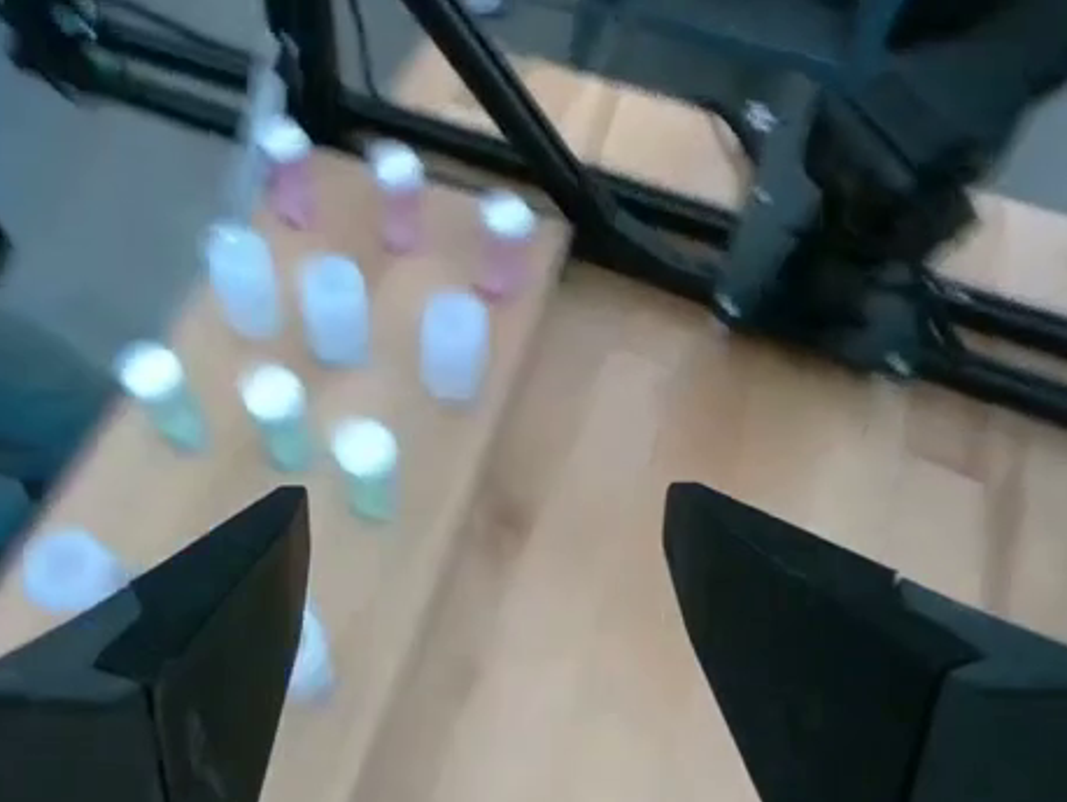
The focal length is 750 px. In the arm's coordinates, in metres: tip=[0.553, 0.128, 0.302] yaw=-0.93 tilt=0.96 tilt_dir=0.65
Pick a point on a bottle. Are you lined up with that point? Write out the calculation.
Bottle: at (238, 255)
Going straight down, the gripper lands at: (468, 788)
Error right in the image ≈ -0.121 m
Error up in the image ≈ 0.239 m
Image right, in the arm's axes = (cos(yaw), sin(yaw)) = (cos(-0.93), sin(-0.93)) = (0.598, -0.802)
Image up, in the arm's axes = (-sin(yaw), cos(yaw)) = (0.802, 0.598)
Move = error right × image right + error up × image up = -0.121 × (0.598, -0.802) + 0.239 × (0.802, 0.598) = (0.119, 0.240) m
New position = tip + move = (0.553, 0.128) + (0.119, 0.240) = (0.672, 0.368) m
Distance to move = √(0.119² + 0.240²) = 0.268 m
Lined up (within 0.02 m)? 0.268 ≥ 0.02, so no
